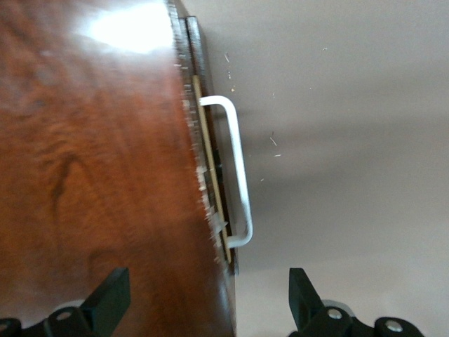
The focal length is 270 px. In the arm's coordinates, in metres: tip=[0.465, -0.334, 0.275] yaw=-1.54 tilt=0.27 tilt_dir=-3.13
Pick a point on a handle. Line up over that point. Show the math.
Handle: at (238, 169)
Going straight down, the gripper lands at: (215, 205)
Error right in the image ≈ 0.022 m
Error up in the image ≈ 0.015 m
Image right, in the arm's axes = (cos(yaw), sin(yaw)) = (cos(-1.54), sin(-1.54)) = (0.031, -1.000)
Image up, in the arm's axes = (-sin(yaw), cos(yaw)) = (1.000, 0.031)
Move = error right × image right + error up × image up = 0.022 × (0.031, -1.000) + 0.015 × (1.000, 0.031) = (0.016, -0.022) m
Goal = tip + move = (0.465, -0.334) + (0.016, -0.022) = (0.481, -0.356) m
Length of the move = √(0.016² + (-0.022)²) = 0.027 m
Lined up before the move (within 0.02 m)? 0.027 ≥ 0.02, so no
